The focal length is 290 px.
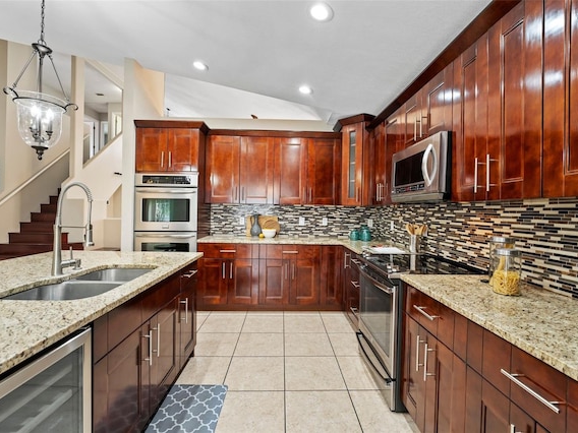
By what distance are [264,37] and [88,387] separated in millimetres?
2510

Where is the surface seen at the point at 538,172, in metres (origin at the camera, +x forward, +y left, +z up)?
(1.22, -1.06, 0.19)

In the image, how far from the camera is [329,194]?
4.08 m

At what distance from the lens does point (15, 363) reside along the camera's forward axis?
766mm

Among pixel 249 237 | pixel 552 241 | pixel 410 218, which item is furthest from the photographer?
pixel 249 237

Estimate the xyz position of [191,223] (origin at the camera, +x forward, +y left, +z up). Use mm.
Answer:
(3685, 1228, -84)

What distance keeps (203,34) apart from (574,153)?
8.72ft

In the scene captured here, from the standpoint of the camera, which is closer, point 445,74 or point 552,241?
point 552,241

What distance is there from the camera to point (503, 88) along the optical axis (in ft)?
4.72

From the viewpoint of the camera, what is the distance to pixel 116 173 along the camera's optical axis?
597 centimetres

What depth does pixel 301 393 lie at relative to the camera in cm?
208

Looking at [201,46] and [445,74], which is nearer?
[445,74]

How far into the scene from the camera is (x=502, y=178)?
1447 millimetres

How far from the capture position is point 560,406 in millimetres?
789

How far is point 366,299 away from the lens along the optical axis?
2.45 meters

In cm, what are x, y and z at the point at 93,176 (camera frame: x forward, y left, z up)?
(532, 356, 73)

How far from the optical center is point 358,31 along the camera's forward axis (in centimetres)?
206

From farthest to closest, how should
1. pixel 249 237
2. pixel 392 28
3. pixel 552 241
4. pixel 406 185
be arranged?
pixel 249 237
pixel 406 185
pixel 392 28
pixel 552 241

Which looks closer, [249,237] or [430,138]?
[430,138]

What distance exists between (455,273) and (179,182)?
125 inches

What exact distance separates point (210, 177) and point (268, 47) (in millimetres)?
2032

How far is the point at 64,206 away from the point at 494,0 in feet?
21.2

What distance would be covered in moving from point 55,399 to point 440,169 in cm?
223
